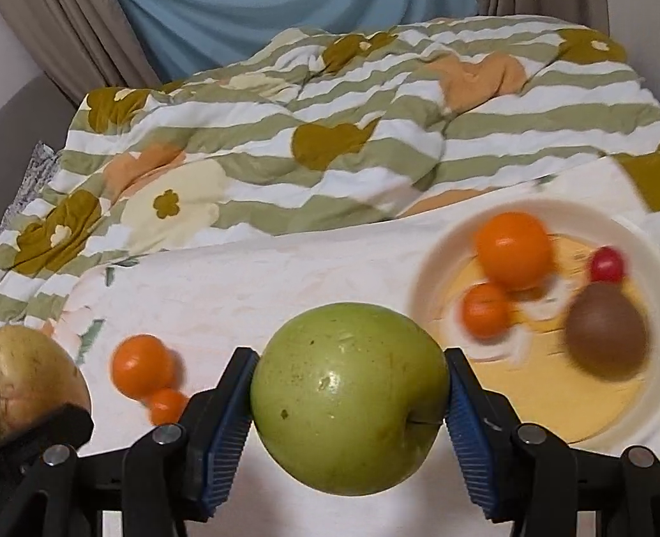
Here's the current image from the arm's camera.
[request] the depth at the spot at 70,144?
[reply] 991 millimetres
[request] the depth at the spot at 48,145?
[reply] 1252 millimetres
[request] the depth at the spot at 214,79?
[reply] 1204 millimetres
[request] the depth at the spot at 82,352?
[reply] 381 millimetres
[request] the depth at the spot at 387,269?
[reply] 316 millimetres
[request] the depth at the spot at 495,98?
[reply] 705 millimetres
